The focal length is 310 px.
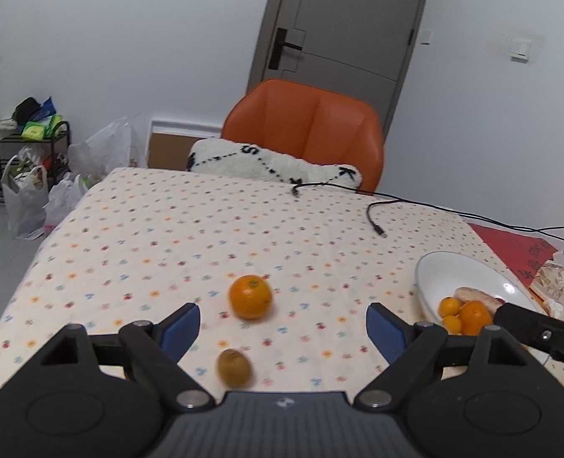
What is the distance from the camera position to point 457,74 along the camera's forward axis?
1195 millimetres

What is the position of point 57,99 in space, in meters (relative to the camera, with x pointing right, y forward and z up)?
(-1.285, 1.331, 0.750)

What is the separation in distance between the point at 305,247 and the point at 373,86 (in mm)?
1599

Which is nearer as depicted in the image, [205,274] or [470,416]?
[470,416]

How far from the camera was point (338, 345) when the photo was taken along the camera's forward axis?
26.2 centimetres

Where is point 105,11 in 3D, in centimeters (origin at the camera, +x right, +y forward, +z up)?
(-93.8, 115.5, 115.7)

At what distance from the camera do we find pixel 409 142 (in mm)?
1577

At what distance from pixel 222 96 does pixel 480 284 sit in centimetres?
154.8

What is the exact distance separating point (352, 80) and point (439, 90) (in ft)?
1.663

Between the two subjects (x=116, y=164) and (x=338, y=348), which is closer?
(x=338, y=348)

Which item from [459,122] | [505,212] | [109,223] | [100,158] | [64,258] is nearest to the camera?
[64,258]

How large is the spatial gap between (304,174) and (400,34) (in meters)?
1.349

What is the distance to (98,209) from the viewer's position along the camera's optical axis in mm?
356

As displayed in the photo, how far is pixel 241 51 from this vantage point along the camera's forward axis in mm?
1443

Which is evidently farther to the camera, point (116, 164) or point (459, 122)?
point (116, 164)

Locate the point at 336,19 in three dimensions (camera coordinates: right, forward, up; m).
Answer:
(0.292, 1.403, 1.139)

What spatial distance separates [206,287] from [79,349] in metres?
0.221

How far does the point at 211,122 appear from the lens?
63.83 inches

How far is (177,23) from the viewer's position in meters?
1.294

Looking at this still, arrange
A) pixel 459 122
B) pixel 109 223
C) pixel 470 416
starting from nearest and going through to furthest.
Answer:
1. pixel 470 416
2. pixel 109 223
3. pixel 459 122

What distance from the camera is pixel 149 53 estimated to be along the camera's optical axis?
1348 millimetres

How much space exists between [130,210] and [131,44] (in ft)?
4.772

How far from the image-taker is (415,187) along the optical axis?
1511 mm
